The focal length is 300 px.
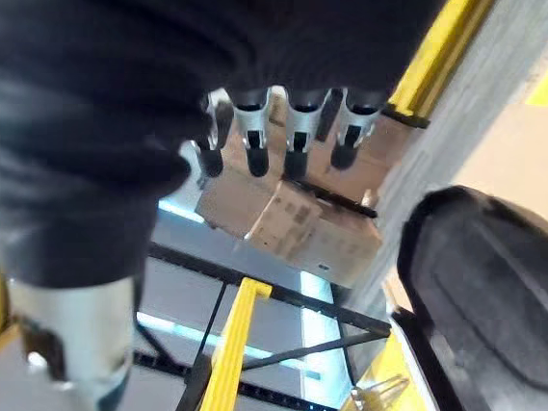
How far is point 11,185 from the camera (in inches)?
3.11

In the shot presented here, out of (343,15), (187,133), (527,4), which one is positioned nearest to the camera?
(343,15)

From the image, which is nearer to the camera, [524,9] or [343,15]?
[343,15]

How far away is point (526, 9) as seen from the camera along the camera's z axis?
3.222ft

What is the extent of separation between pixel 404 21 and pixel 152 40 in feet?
0.21

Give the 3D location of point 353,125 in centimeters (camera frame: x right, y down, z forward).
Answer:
(4.4, -4.3, 17.2)

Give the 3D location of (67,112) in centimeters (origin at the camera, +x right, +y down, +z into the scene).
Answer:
(-4.1, -1.8, 6.0)

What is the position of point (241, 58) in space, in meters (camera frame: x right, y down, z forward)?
(-0.008, -0.035, 0.076)

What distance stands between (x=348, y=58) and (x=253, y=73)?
26mm

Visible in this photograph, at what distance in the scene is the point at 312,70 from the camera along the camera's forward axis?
8.9cm

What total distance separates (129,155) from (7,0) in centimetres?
4.7

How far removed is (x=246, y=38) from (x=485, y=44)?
4.563 feet

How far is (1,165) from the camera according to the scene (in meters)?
0.07

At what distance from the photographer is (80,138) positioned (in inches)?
2.76

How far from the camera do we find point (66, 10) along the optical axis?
0.05 meters

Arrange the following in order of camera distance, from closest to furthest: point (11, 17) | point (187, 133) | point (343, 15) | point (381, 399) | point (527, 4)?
point (11, 17)
point (343, 15)
point (187, 133)
point (381, 399)
point (527, 4)

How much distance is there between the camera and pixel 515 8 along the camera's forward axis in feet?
3.41

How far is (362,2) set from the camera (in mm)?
83

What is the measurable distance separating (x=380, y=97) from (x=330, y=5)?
4.7cm

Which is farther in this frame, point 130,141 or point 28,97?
point 130,141

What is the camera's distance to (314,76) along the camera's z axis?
0.09 metres

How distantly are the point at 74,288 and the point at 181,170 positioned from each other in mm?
59

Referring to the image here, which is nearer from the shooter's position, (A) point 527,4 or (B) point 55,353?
(B) point 55,353
